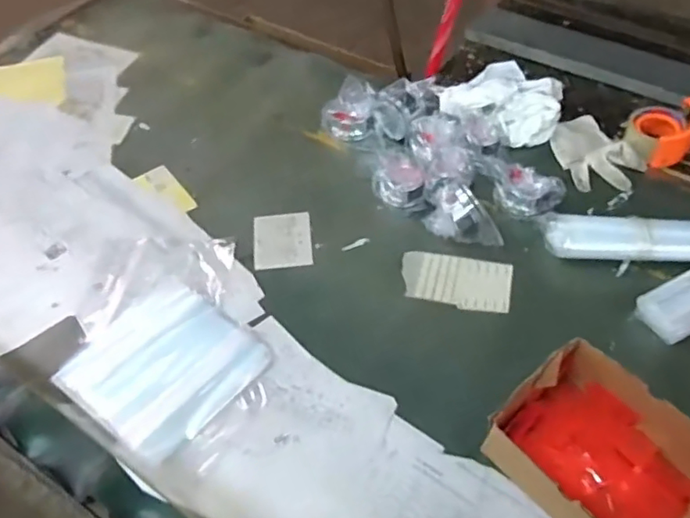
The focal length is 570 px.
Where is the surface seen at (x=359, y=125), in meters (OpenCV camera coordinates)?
(0.026, -0.218, 0.962)

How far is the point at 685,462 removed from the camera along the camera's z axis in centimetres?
56.8

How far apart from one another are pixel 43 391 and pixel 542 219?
69.7 cm

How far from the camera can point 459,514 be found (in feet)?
1.949

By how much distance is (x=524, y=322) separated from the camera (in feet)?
2.453

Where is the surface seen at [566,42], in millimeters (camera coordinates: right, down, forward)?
(415, -401, 1072)

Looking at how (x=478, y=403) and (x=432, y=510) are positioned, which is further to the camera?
(x=478, y=403)

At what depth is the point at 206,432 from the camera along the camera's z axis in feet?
2.223

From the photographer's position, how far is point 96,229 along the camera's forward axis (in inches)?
35.43

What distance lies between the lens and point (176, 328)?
2.557 feet

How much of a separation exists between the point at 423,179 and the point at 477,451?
41.3cm

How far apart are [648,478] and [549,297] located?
276 mm

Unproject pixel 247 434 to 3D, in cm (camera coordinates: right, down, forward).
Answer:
(-11.5, 21.0, 67.5)

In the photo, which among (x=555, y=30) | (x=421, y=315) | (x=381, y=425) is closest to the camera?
(x=381, y=425)

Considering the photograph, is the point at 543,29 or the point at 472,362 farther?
the point at 543,29

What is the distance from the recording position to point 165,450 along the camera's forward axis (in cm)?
66.4

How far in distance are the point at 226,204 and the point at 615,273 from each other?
58.4 centimetres

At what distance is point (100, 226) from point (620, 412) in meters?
0.773

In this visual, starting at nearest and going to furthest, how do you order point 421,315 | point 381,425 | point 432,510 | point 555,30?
1. point 432,510
2. point 381,425
3. point 421,315
4. point 555,30

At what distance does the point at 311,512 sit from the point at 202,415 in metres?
0.179

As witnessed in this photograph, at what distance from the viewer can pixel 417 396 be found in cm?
68.3

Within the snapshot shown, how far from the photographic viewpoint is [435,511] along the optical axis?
0.600 meters
